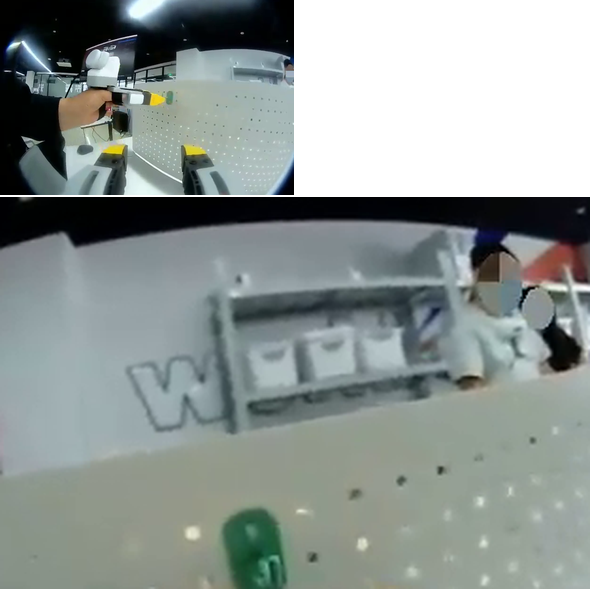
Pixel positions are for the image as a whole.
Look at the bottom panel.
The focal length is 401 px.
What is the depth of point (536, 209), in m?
2.928
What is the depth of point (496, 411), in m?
0.216
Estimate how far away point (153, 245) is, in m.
2.511
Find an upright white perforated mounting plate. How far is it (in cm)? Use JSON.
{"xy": [525, 499], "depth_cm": 22.3}
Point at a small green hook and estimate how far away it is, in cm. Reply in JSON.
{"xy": [253, 552], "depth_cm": 17.3}
